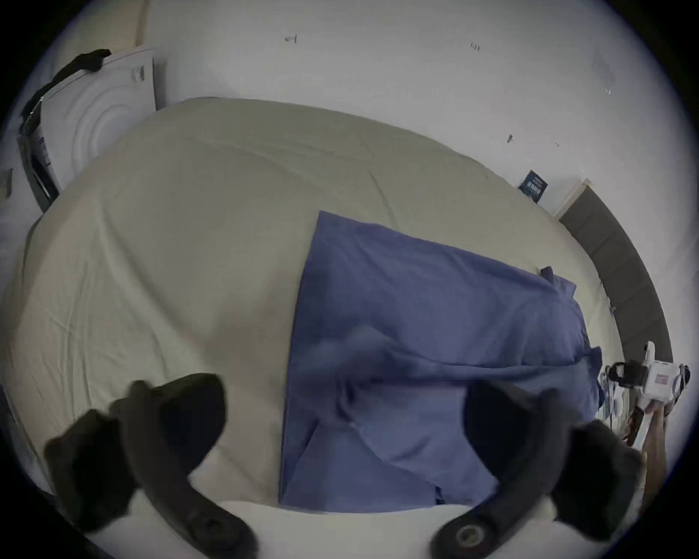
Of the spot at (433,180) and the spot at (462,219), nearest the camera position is the spot at (462,219).
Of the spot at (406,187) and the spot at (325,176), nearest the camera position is the spot at (325,176).
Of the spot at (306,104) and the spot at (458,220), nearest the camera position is the spot at (458,220).
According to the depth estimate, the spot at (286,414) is 0.126 m from the camera.
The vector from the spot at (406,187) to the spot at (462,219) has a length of 0.115 m.
